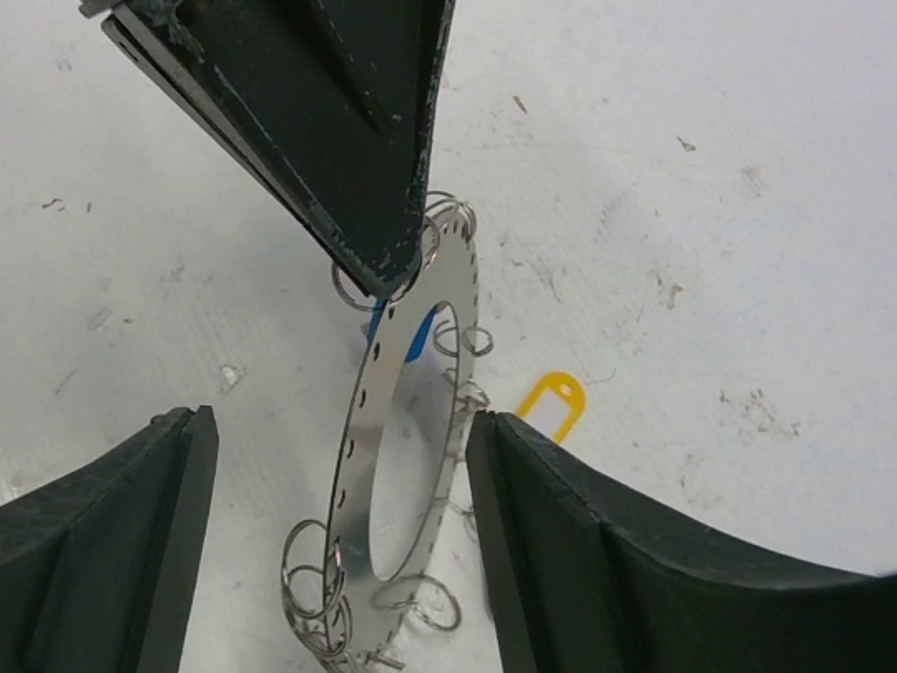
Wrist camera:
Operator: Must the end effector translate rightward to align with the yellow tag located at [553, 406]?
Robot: yes
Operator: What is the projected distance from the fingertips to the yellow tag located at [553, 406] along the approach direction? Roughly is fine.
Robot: approximately 9 centimeters
